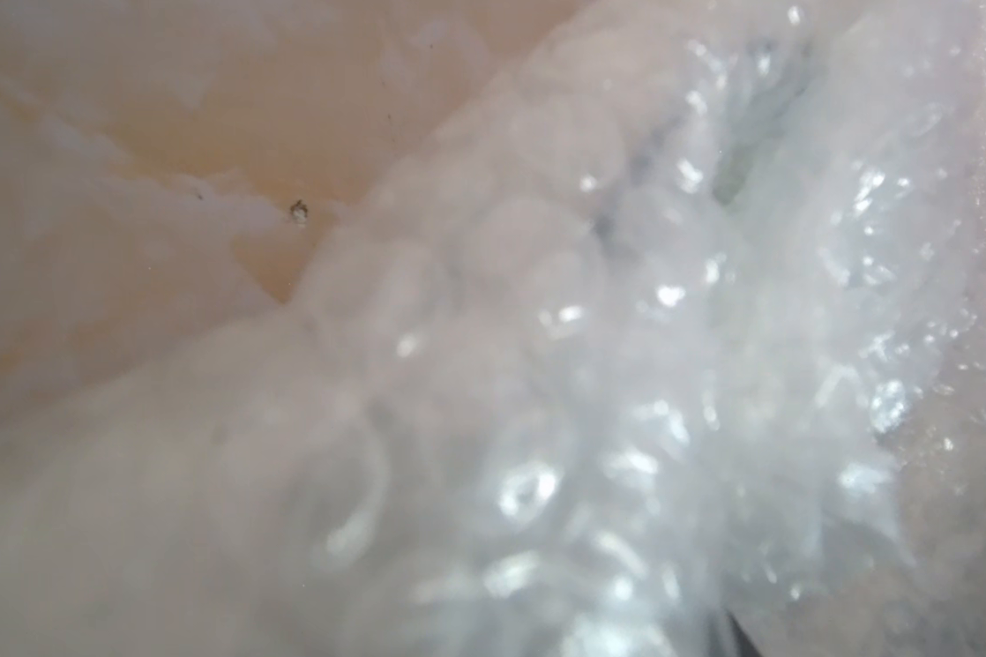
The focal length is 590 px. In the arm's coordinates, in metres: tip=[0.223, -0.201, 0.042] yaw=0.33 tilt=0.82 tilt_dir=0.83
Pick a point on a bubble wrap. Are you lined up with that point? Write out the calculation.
Bubble wrap: pixel (359, 564)
Spot straight below the gripper: (406, 531)
Offset right in the picture ≈ -0.032 m
Offset up in the picture ≈ 0.026 m, ignoring height (the point only appears below the landing spot because of the viewpoint)
Picture right, in the arm's axes = (cos(yaw), sin(yaw)) = (cos(0.33), sin(0.33)) = (0.946, 0.324)
Picture up, in the arm's axes = (-sin(yaw), cos(yaw)) = (-0.324, 0.946)
Move = offset right × picture right + offset up × picture up = -0.032 × (0.946, 0.324) + 0.026 × (-0.324, 0.946) = (-0.039, 0.014) m
New position = tip + move = (0.223, -0.201) + (-0.039, 0.014) = (0.184, -0.187) m
Length of the move = √((-0.039)² + 0.014²) = 0.041 m
Lined up (within 0.02 m)? 0.041 ≥ 0.02, so no
